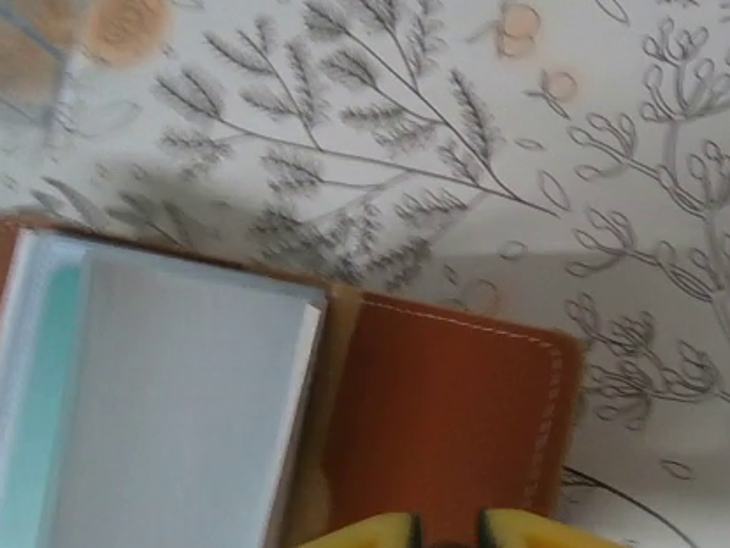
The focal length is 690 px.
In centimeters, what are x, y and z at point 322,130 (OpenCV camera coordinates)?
(-1.1, -3.8, 18.5)

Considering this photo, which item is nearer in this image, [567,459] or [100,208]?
[567,459]

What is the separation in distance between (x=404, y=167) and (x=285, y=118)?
38 mm

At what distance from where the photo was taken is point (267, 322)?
0.12 m

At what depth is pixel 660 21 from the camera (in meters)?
0.15

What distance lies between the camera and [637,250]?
0.497 ft

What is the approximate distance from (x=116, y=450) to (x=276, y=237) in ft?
0.24

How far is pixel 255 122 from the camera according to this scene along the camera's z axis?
19.3 cm

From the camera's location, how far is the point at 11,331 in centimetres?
16.3

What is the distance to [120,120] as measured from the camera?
21.0 centimetres

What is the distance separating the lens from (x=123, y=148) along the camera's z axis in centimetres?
20.9

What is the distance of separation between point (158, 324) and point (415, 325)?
0.05 meters

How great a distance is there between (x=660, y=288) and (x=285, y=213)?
9.7 cm

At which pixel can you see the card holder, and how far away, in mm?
[455, 408], 146 mm

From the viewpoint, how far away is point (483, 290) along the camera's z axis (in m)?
0.16

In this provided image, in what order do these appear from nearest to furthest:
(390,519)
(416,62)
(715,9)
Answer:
(390,519) < (715,9) < (416,62)

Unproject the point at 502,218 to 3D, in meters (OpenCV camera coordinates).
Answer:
(0.033, -0.013, 0.164)

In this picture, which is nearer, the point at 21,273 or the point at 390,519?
the point at 390,519
